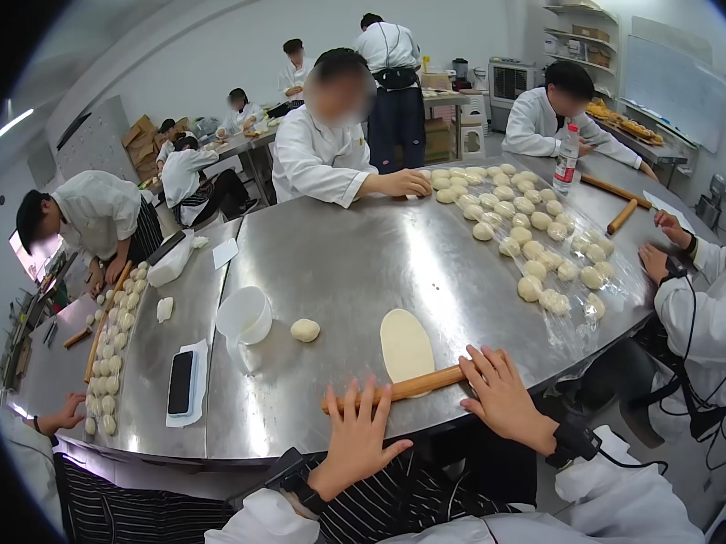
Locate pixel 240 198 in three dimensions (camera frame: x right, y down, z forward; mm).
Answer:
(-1028, -605, 2102)

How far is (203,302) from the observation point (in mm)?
645

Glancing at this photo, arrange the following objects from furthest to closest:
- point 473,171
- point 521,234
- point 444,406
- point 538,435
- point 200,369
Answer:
point 473,171
point 521,234
point 200,369
point 444,406
point 538,435

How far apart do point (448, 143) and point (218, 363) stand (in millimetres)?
2300

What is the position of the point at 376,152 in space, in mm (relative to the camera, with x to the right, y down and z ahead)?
(79, -843, 1825)

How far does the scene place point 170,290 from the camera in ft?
2.335

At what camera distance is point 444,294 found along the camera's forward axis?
0.510 metres

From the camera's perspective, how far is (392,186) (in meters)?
0.745

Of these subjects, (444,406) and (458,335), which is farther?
(458,335)

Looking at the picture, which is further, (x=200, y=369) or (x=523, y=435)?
(x=200, y=369)

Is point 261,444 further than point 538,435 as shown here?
Yes

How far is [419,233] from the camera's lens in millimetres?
659

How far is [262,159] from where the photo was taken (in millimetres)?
2568

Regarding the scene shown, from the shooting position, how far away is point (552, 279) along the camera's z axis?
0.459m

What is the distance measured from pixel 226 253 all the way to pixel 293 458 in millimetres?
639

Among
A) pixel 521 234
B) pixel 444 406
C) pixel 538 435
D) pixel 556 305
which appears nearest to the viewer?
pixel 538 435

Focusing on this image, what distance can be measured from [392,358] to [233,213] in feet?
6.861

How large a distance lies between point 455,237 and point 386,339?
0.312 m

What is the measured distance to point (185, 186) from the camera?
4.919 feet

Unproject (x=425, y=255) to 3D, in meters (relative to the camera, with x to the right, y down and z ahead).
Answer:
(0.136, -0.037, 0.600)

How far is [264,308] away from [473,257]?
440 mm

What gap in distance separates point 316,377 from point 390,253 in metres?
0.315

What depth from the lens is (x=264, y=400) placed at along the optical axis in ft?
1.419
